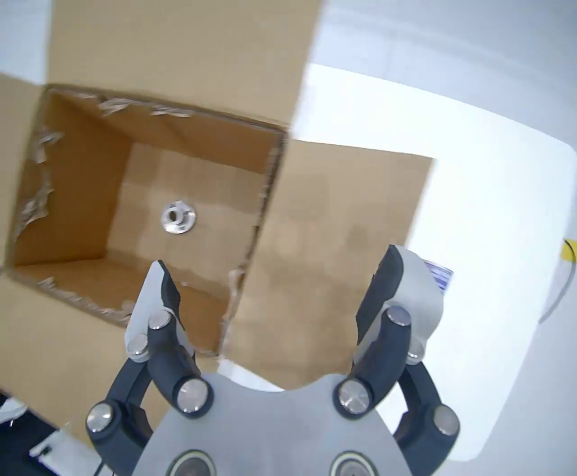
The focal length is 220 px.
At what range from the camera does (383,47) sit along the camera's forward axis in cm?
91.0

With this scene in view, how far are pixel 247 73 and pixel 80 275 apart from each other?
0.342 metres

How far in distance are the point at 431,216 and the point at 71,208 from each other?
1.825 feet

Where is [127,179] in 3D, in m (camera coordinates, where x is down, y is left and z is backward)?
(-0.097, 0.284, -0.384)

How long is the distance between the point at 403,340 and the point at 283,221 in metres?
0.144

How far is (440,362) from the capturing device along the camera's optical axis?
0.352 meters

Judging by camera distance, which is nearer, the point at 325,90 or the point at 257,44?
the point at 257,44

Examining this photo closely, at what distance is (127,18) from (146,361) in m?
0.306

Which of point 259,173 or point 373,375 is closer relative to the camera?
point 373,375

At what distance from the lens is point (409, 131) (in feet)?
1.161

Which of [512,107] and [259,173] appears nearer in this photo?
[259,173]

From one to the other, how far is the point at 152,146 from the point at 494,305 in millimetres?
644

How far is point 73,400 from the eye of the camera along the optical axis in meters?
0.202

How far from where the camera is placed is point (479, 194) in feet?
1.140

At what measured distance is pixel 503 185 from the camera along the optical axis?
1.129 ft

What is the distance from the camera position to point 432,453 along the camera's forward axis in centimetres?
5.4

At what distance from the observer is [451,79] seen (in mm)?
900

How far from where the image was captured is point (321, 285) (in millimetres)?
192

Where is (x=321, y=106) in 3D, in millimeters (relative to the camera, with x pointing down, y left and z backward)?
(-213, -59, -361)

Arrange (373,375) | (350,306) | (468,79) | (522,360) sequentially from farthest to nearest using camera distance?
1. (468,79)
2. (522,360)
3. (350,306)
4. (373,375)

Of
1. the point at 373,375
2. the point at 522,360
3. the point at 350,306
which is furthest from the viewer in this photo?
the point at 522,360

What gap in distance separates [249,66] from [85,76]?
0.602 ft

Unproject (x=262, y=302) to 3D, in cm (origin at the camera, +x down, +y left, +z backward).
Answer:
(6.5, 2.2, -20.7)
